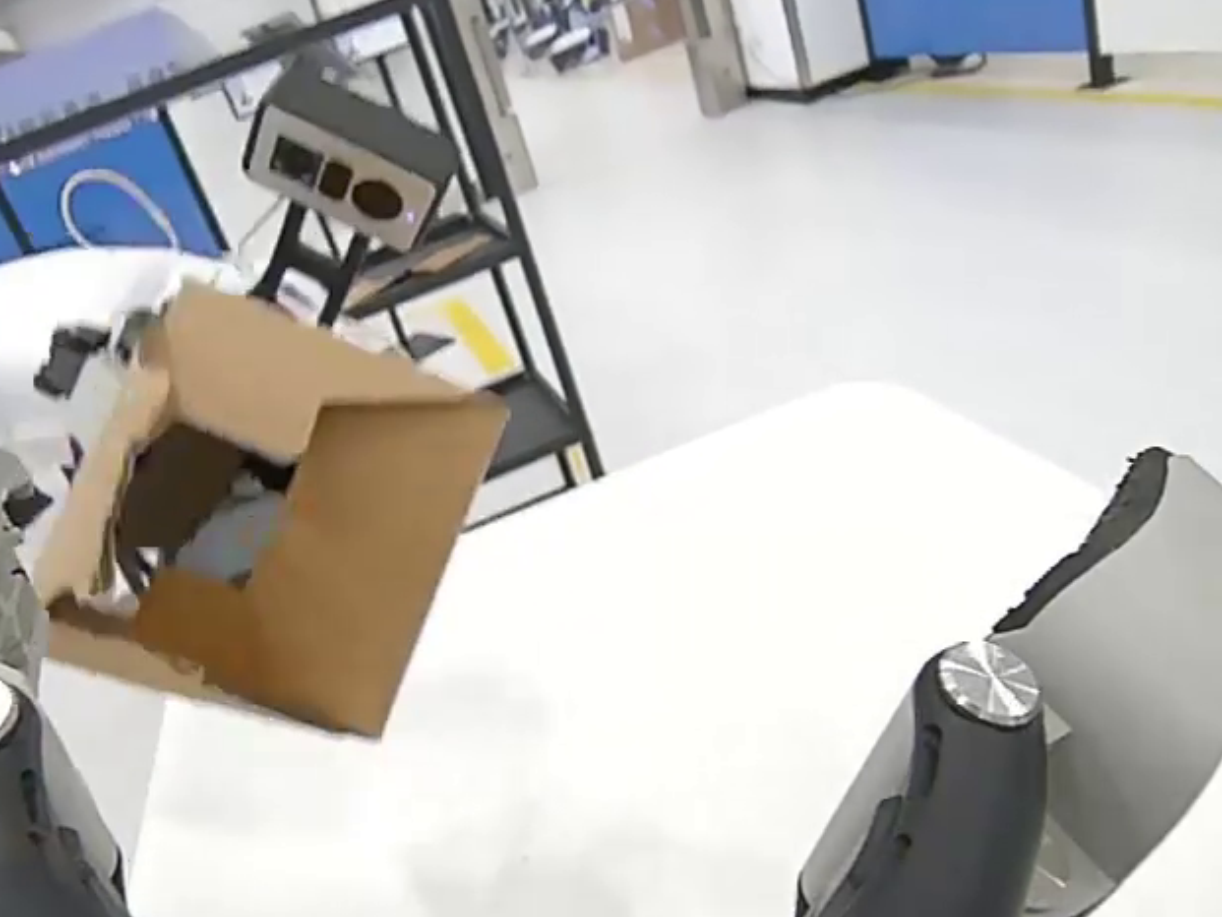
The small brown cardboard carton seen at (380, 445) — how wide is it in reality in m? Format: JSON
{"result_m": 0.081}
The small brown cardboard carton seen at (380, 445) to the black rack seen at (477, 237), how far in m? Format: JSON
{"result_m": 1.253}
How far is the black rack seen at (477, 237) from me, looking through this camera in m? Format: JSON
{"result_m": 1.439}
